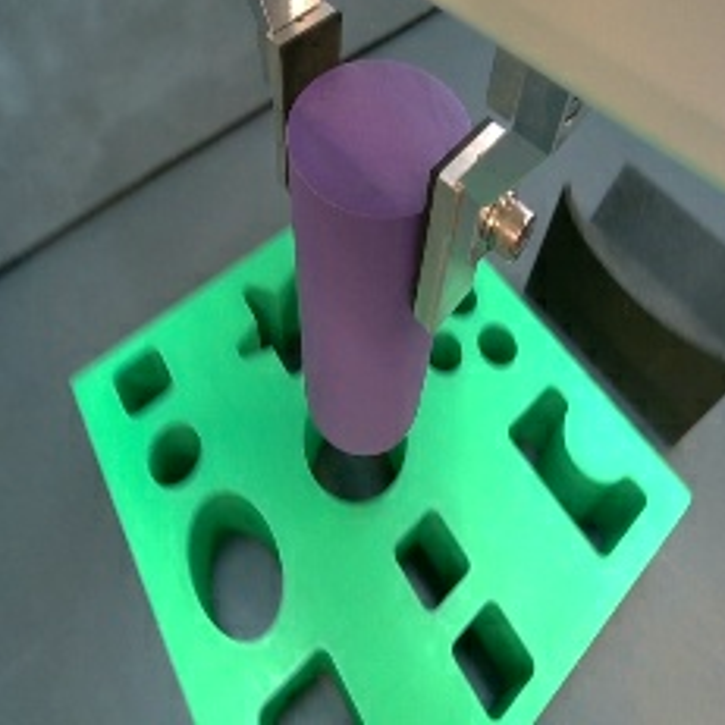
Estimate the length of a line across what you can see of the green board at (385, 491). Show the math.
Real size ≈ 23.1 cm
Edge pixels: (168, 642), (573, 362)
Size in pixels = √((573 − 168)² + (642 − 362)²) = 492 px
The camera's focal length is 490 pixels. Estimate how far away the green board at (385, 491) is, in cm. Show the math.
Distance = focal length × real size ÷ size in pixels = 490 × 23.1 ÷ 492 = 23.0 cm
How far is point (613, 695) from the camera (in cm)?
24.4
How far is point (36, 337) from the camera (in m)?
0.339
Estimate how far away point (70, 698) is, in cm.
24.4
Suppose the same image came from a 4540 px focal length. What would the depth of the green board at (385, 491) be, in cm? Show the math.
Distance = focal length × real size ÷ size in pixels = 4540 × 23.1 ÷ 492 = 213.2 cm
